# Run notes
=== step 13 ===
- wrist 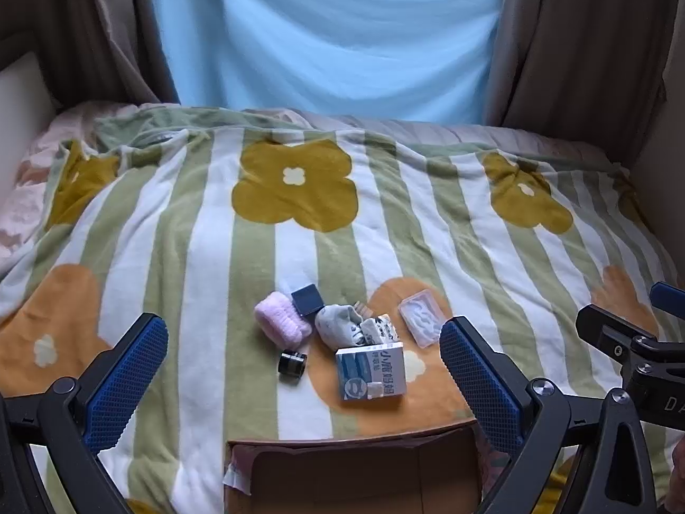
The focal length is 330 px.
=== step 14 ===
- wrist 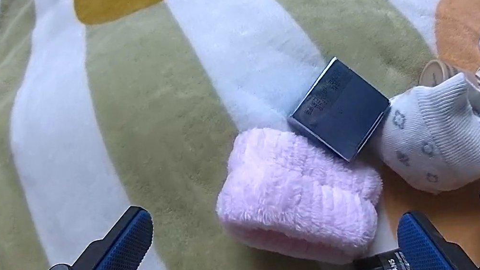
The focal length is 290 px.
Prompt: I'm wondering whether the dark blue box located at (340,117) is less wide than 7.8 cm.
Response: Yes.

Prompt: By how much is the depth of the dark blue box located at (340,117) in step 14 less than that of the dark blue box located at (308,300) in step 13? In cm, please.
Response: 33.6 cm.

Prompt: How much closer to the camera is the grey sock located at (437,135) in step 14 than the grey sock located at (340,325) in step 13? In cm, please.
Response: 31.5 cm.

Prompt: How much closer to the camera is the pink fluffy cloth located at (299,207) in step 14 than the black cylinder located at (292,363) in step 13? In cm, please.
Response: 29.8 cm.

